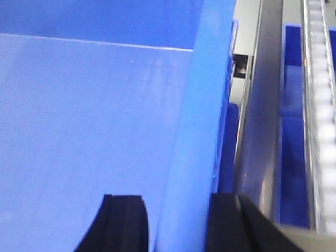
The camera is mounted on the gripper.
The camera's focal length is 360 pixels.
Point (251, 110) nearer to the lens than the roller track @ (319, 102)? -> yes
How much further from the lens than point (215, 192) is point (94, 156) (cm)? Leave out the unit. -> 18.3
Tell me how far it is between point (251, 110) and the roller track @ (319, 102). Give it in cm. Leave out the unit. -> 12.1
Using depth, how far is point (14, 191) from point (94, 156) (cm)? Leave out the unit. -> 6.8
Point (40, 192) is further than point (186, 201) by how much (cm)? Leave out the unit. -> 17.0
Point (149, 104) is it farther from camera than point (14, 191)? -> yes
